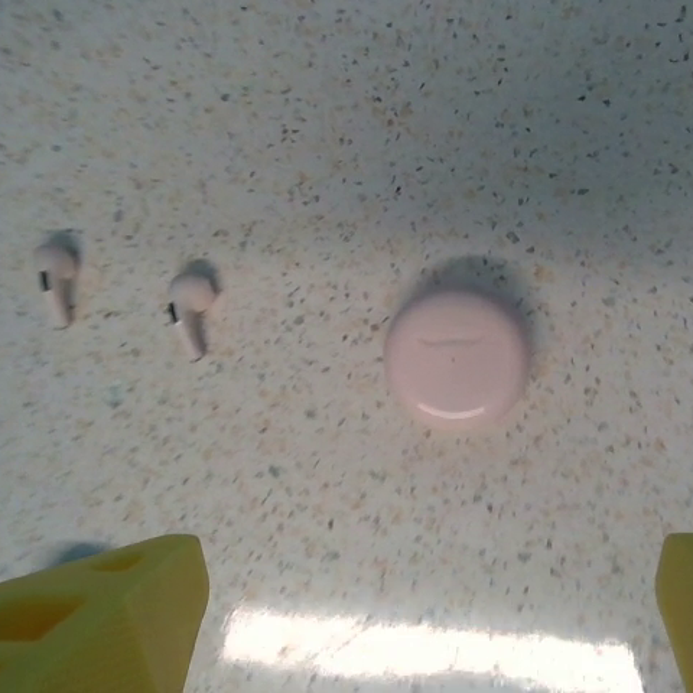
Operator: how far are the fingertips from the pale pink round charging case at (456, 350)? Tell me briefly.
Robot: The gap is 9.7 cm.
